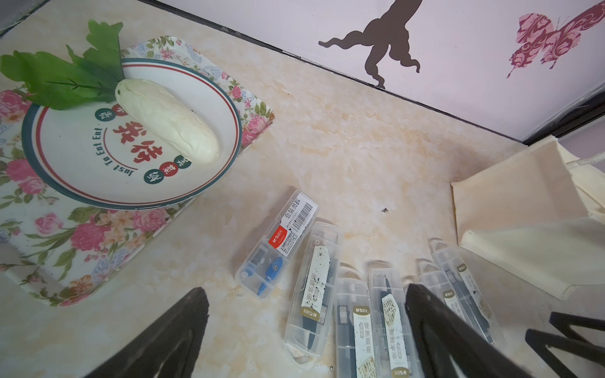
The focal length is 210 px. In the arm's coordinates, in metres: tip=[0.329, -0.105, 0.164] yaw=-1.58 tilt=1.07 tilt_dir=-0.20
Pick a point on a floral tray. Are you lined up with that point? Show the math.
Floral tray: at (99, 248)
Where the gripper would land, going straight down: (256, 315)
Gap right in the picture ~ -0.152 m
Gap up in the picture ~ 0.049 m
Picture right, in the arm's axes = (cos(yaw), sin(yaw)) = (cos(-1.58), sin(-1.58)) = (-0.009, -1.000)
Picture up, in the arm's axes = (-sin(yaw), cos(yaw)) = (1.000, -0.009)
Move = gap right * picture right + gap up * picture up = -0.152 * (-0.009, -1.000) + 0.049 * (1.000, -0.009) = (0.050, 0.152) m
Target = tip + move = (0.329, -0.105) + (0.050, 0.152) = (0.379, 0.047) m
Length of the move = sqrt(0.050**2 + 0.152**2) = 0.160 m
Lined up (within 0.02 m)? 0.160 >= 0.02, so no
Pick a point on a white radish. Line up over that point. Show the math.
White radish: at (166, 121)
Where the gripper would land, going straight down: (256, 315)
Gap right in the picture ~ -0.121 m
Gap up in the picture ~ 0.160 m
Picture right, in the arm's axes = (cos(yaw), sin(yaw)) = (cos(-1.58), sin(-1.58)) = (-0.009, -1.000)
Picture up, in the arm's axes = (-sin(yaw), cos(yaw)) = (1.000, -0.009)
Move = gap right * picture right + gap up * picture up = -0.121 * (-0.009, -1.000) + 0.160 * (1.000, -0.009) = (0.161, 0.120) m
Target = tip + move = (0.329, -0.105) + (0.161, 0.120) = (0.490, 0.015) m
Length of the move = sqrt(0.161**2 + 0.120**2) = 0.201 m
Lined up before the move (within 0.02 m)? 0.201 >= 0.02, so no
